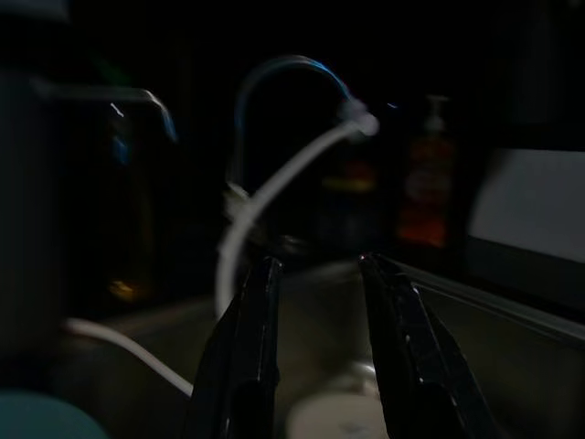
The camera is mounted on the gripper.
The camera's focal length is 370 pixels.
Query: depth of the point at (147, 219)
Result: 0.451 m
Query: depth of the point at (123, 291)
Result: 0.460 m
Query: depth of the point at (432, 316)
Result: 0.079 m
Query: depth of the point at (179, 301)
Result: 0.477 m
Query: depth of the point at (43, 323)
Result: 0.356 m
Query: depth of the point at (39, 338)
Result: 0.356 m
